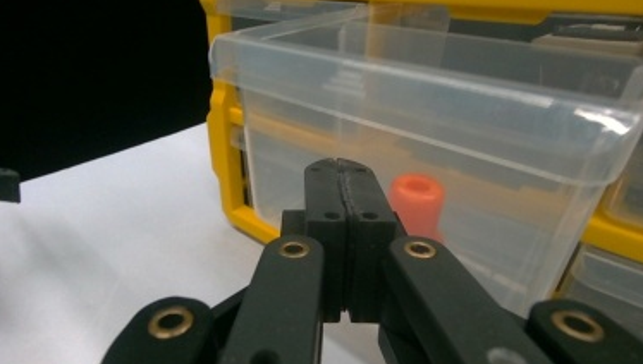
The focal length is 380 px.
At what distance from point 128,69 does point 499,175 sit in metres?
0.912

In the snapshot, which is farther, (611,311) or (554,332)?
(611,311)

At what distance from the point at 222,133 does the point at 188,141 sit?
0.255 meters

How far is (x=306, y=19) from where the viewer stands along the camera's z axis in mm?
215

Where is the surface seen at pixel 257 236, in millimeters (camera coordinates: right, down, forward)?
(-57, 48, 327)

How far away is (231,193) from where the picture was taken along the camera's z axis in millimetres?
330

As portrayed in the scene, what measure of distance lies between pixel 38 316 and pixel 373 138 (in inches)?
10.54

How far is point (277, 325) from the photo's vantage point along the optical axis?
54mm

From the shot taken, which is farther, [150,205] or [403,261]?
[150,205]

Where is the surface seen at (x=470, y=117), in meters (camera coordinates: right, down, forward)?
(0.040, -0.017, 0.103)

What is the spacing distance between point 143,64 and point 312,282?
3.120ft

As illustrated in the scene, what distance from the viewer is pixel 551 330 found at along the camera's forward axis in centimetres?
5.7

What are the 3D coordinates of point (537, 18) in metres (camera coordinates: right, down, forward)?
(0.089, -0.068, 0.158)

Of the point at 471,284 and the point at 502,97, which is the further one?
the point at 502,97

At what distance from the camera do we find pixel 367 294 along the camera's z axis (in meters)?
0.086

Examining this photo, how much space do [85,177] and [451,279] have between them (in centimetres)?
47.8

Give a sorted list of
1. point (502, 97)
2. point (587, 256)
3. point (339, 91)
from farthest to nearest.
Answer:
point (587, 256) → point (339, 91) → point (502, 97)

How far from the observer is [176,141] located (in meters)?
0.531

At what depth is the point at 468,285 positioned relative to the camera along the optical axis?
64 mm

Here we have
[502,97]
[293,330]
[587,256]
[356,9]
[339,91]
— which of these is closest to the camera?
[293,330]

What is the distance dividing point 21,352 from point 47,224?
0.156 m

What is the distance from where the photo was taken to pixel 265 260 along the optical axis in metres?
0.070

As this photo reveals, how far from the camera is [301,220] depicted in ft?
0.315
